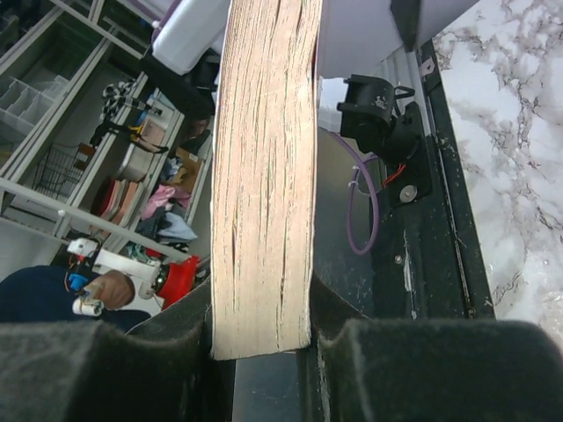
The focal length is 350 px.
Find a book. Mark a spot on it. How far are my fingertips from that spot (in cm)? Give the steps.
Where the fingertips would meet: pixel (270, 258), depth ≈ 14.9 cm
Book: pixel (265, 141), depth ≈ 9.3 cm
Forward = object depth - fingertip depth = 9.3 - 14.9 = -5.6 cm
Right of the fingertips ≈ 0.1 cm
Down from the fingertips ≈ -3.9 cm
Distance = sqrt(forward^2 + right^2 + down^2) = sqrt((-5.6)^2 + 0.1^2 + (-3.9)^2) = 6.8 cm
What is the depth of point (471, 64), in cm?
52.8
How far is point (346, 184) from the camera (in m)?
0.654
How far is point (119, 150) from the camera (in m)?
2.705
